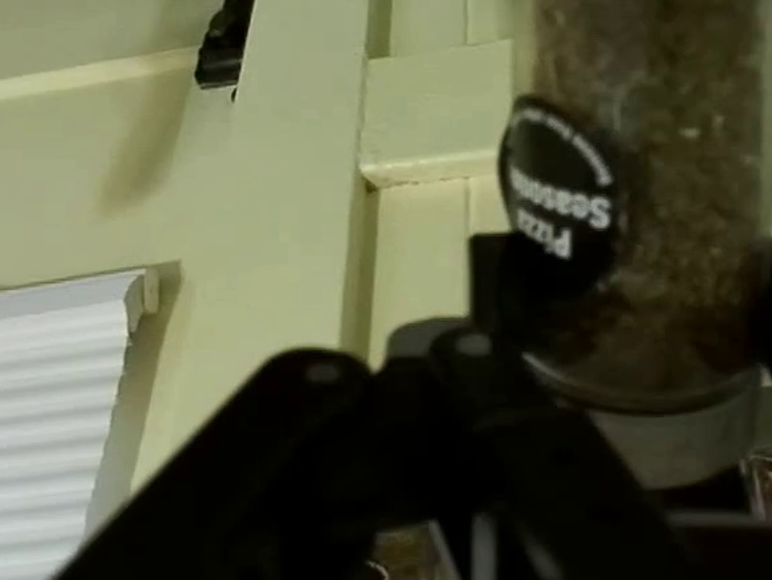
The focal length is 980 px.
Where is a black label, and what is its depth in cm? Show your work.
Position in the image: (560, 186)
Opposite edges: (534, 96), (588, 284)
Apparent size = sqrt((588 - 534)^2 + (284 - 96)^2) = 196 px
True size: about 2.8 cm
Distance = focal length * true size / apparent size = 980 * 2.8 / 196 = 14.0 cm
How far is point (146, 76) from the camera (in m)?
0.904
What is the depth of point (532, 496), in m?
0.090
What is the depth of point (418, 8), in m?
0.694
